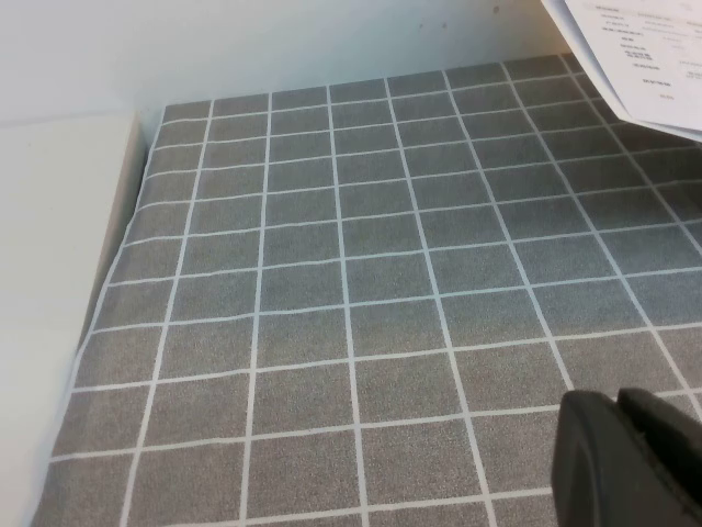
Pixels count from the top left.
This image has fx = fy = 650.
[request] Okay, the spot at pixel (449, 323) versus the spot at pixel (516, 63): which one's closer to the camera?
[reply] The spot at pixel (449, 323)
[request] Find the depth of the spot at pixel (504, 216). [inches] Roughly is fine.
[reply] 16 inches
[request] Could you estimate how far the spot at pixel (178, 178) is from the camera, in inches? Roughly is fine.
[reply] 19 inches
